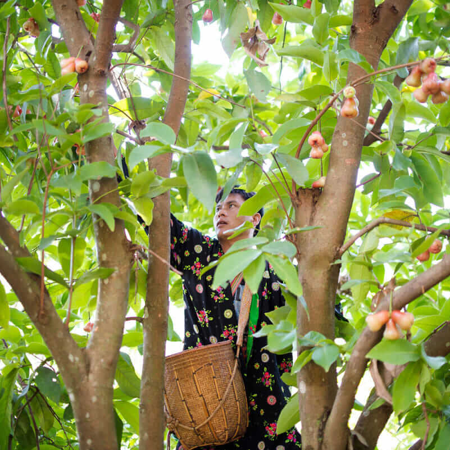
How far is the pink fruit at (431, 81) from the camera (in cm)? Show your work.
Edge pixels: (431, 72), (431, 94)
Actual span ≈ 4.6 cm
Apparent span = 94 − 72 = 22 px
Focal length ≈ 540 px
Depth = focal length × actual span / apparent span = 540 × 4.6 / 22 = 112.9 cm
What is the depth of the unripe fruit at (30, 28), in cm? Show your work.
Edge pixels: (25, 21), (39, 35)
Actual span ≈ 4.9 cm
Apparent span = √((39 − 25)² + (35 − 21)²) = 20 px
Depth = focal length × actual span / apparent span = 540 × 4.9 / 20 = 132.3 cm
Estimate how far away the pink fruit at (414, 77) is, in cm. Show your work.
Edge pixels: (415, 66), (415, 87)
Actual span ≈ 4.6 cm
Apparent span = 87 − 66 = 21 px
Depth = focal length × actual span / apparent span = 540 × 4.6 / 21 = 118.3 cm
